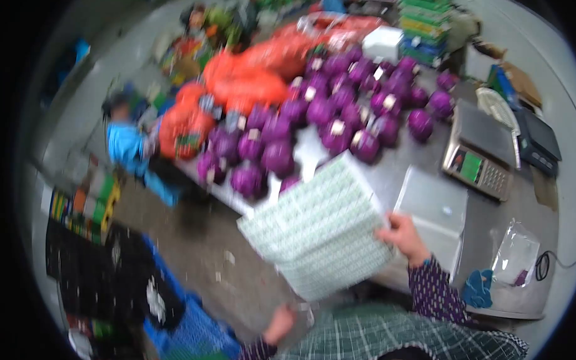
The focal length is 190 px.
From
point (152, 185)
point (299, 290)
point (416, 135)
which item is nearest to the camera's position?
point (299, 290)

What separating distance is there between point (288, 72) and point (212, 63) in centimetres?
56.7

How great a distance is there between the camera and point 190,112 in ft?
3.125

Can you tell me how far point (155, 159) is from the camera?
1.118 m

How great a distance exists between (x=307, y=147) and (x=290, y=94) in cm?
29.2

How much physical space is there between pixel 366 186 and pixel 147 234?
3.061 meters

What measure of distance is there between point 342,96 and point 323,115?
0.149 metres

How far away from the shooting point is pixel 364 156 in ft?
2.080

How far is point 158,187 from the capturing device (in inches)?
47.27

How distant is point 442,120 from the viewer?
660 millimetres

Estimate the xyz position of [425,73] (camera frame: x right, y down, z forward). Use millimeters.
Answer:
(1320, -1051, 1308)

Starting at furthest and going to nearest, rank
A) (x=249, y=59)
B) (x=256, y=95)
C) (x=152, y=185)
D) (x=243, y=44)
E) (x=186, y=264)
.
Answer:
(x=186, y=264) > (x=243, y=44) > (x=152, y=185) > (x=249, y=59) > (x=256, y=95)

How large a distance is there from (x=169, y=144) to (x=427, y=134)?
4.353ft

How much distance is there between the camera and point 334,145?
2.200ft

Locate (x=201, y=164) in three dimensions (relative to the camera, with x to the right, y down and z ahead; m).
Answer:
(-0.384, -0.067, 0.797)

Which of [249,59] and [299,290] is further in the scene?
[249,59]

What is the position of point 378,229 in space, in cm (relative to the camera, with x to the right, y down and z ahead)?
(17.2, 9.7, 33.3)

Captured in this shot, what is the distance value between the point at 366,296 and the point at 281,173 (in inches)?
43.93

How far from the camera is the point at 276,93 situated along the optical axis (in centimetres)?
88.4

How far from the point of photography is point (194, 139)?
3.190 ft

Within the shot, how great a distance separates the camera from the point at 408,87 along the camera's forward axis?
2.230 ft

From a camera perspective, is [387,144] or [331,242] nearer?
[331,242]

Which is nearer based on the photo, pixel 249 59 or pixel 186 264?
pixel 249 59
